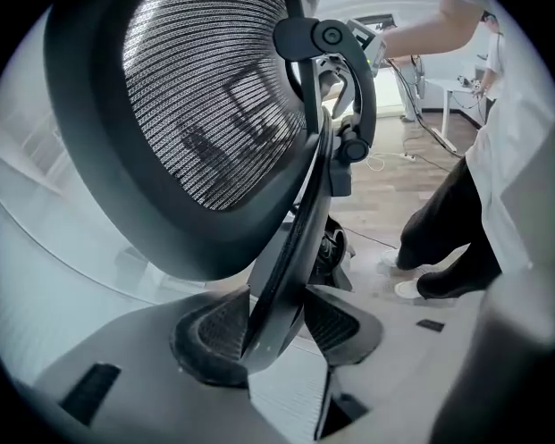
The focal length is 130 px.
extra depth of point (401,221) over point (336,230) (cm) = 51
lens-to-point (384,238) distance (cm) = 91
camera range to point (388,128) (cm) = 151
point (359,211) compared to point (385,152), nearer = point (359,211)
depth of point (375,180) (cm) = 121
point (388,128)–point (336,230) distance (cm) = 247
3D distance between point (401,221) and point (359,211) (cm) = 38
